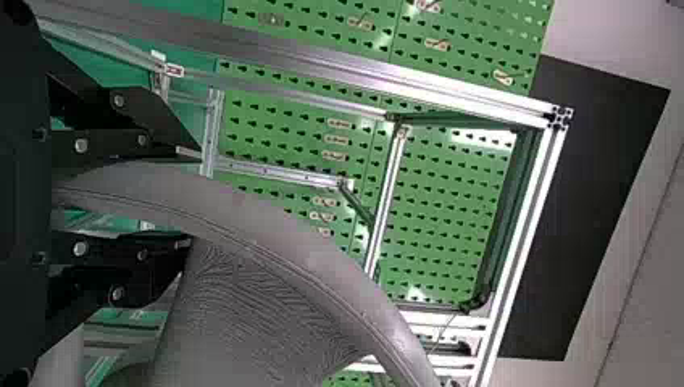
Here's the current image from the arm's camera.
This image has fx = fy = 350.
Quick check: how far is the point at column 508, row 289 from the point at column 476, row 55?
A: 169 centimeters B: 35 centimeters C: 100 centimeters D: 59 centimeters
C
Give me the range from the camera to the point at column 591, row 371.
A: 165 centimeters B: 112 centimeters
A
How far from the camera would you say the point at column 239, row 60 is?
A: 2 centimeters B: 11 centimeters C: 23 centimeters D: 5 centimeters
C
